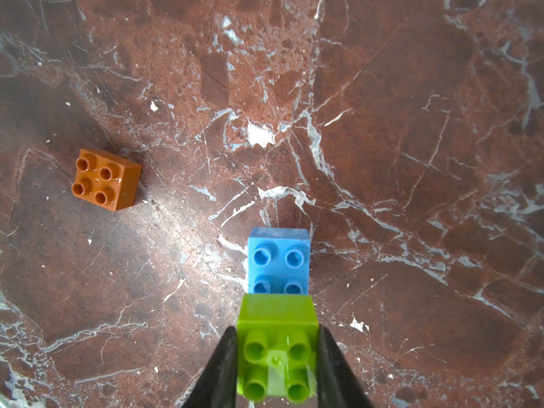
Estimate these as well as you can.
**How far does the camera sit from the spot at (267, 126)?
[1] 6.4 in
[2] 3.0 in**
1

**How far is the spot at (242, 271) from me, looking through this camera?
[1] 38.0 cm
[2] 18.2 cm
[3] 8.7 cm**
2

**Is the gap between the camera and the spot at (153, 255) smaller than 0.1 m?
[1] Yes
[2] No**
2

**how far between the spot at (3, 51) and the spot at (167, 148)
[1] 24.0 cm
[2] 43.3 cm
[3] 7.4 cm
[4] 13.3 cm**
4

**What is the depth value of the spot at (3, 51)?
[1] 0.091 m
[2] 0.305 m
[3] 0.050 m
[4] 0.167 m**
4

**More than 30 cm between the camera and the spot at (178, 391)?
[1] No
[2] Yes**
1

